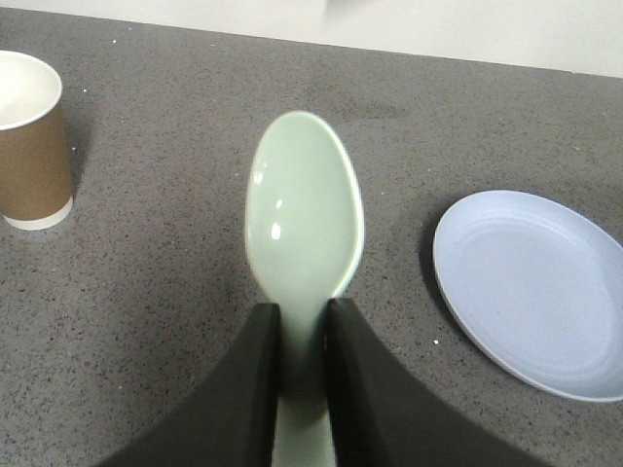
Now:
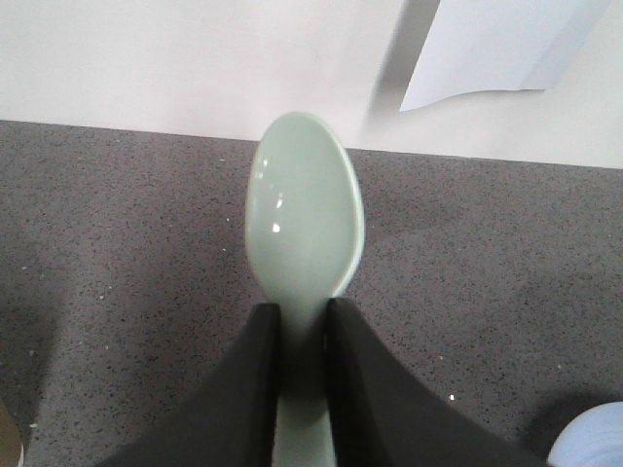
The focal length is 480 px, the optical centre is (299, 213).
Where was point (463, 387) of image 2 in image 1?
[391, 187]
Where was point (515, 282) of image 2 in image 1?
[440, 131]
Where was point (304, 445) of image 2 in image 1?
moved
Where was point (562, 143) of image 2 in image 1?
[488, 41]
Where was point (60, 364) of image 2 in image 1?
[95, 155]
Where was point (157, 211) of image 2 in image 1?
[162, 74]
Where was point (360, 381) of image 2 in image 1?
on the gripper
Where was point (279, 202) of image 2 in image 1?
moved
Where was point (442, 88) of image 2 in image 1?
out of view
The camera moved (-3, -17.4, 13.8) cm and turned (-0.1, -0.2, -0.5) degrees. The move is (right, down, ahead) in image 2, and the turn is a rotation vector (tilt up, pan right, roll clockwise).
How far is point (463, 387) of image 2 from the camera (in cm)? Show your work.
In image 1: (391, 187)
Lens distortion: small
With the camera's turn undone = (391, 187) rotated by (0.1, 0.2, 0.5) degrees = (393, 187)
Disparity in y = 187 - 387 = -200 px
Pixels from centre = 187 - 213 = -26 px
Depth = (focal length · move down - pixels from centre · move ahead) / disparity = (480 · (-17.4) - (-26) · 13.8) / (-200) = (-8352 - (-358.8)) / (-200) = -7993.2 / (-200) = 40.0 cm
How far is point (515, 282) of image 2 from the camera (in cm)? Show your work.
In image 1: (440, 131)
Lens distortion: small
With the camera's turn undone = (440, 131) rotated by (0.1, 0.2, 0.5) degrees = (443, 131)
Disparity in y = 131 - 282 = -151 px
Pixels from centre = 131 - 213 = -82 px
Depth = (focal length · move down - pixels from centre · move ahead) / disparity = (480 · (-17.4) - (-82) · 13.8) / (-151) = (-8352 - (-1131.6)) / (-151) = -7220.4 / (-151) = 47.8 cm
